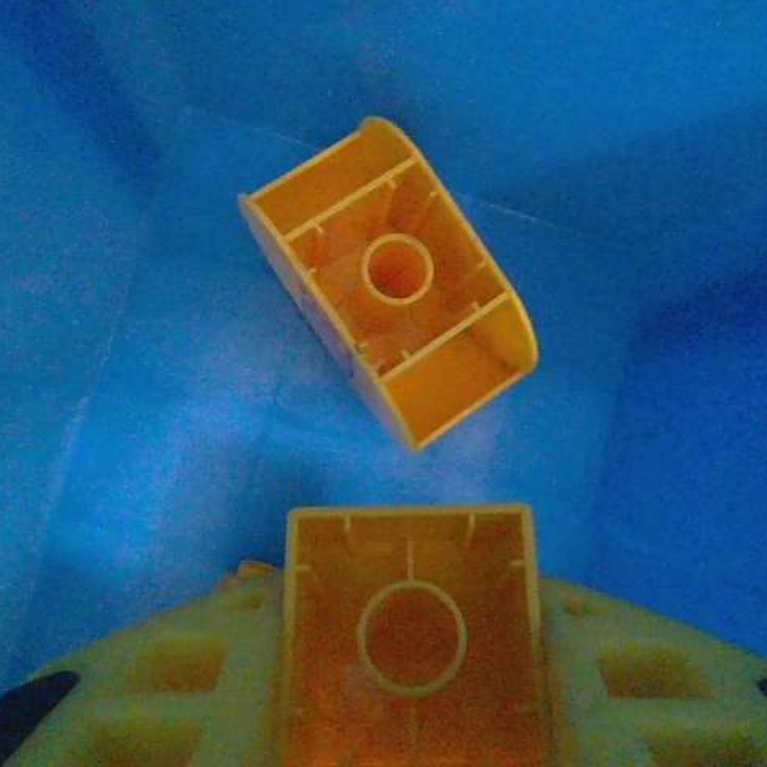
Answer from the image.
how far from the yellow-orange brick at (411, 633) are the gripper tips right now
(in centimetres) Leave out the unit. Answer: 1.3
